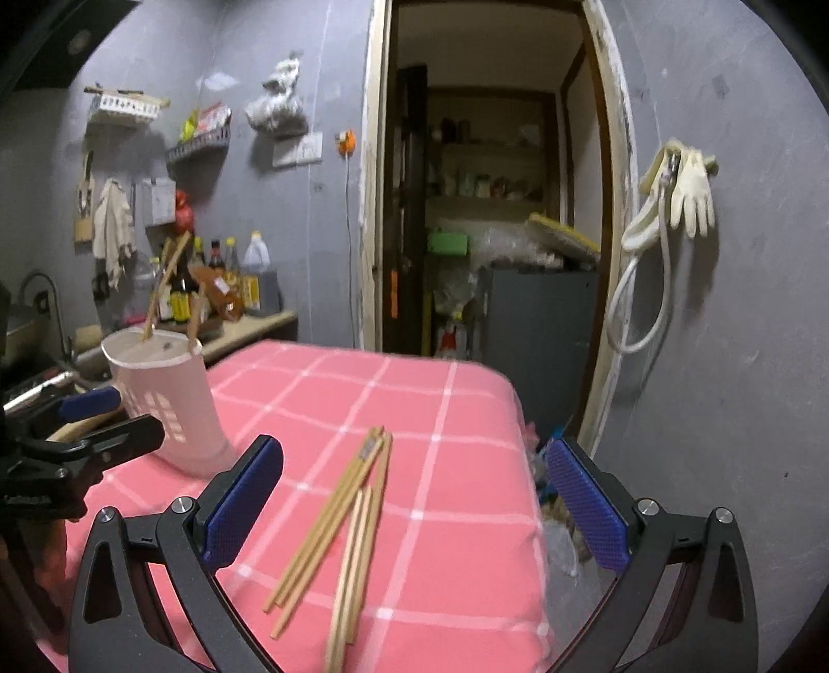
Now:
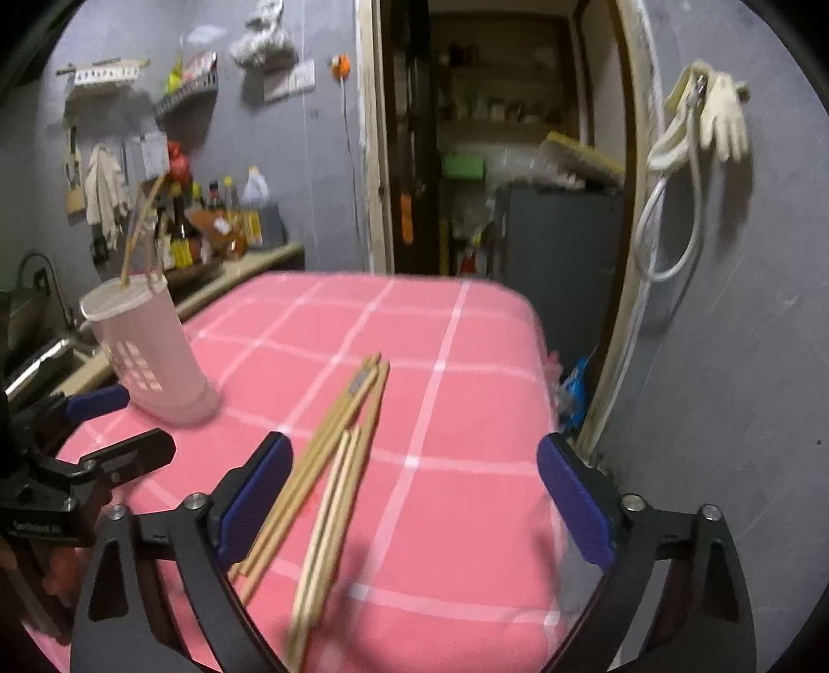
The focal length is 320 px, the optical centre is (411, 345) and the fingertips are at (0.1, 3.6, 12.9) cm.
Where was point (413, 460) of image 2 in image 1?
[418, 514]
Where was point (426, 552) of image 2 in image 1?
[437, 581]
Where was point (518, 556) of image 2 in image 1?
[511, 582]
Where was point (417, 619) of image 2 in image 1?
[435, 631]
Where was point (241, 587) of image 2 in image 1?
[278, 615]
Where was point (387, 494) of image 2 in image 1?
[400, 540]
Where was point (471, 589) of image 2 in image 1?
[476, 607]
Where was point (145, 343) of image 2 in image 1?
[175, 397]
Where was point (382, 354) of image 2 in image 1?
[384, 426]
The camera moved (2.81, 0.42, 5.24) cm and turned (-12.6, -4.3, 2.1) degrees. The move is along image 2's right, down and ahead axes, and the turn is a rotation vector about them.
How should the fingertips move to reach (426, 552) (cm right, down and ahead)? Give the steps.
Match in image 1: (437, 581)
Lens distortion: too large to triangulate
Depth by eye ≈ 14.9 cm
Right of the camera ≈ 0.8 cm
Down from the camera ≈ 11.4 cm
From the fingertips = (right, down, depth) - fingertips = (0.8, 11.4, 14.9) - (0.1, 3.6, 12.9) = (0.7, 7.8, 2.0) cm
Between the fingers? no
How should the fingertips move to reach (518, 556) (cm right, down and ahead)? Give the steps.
Match in image 1: (511, 582)
Lens distortion: too large to triangulate
Depth by eye ≈ 14.0 cm
Right of the camera ≈ 5.9 cm
Down from the camera ≈ 11.6 cm
From the fingertips = (right, down, depth) - fingertips = (5.9, 11.6, 14.0) - (0.1, 3.6, 12.9) = (5.8, 8.0, 1.1) cm
Between the fingers? no
